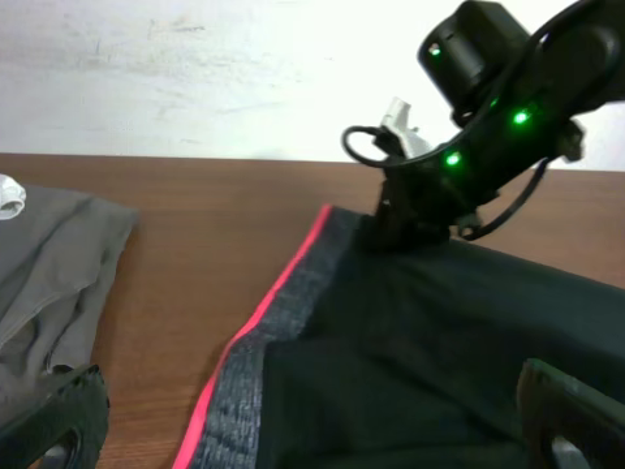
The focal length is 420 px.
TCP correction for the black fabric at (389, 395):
0.052 metres to the right / 0.155 metres down
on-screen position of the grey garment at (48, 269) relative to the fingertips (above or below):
above
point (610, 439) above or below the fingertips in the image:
below
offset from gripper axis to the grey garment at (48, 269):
0.193 metres to the left / 0.083 metres down
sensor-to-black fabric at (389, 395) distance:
0.292 metres
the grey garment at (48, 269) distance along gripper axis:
0.191 metres
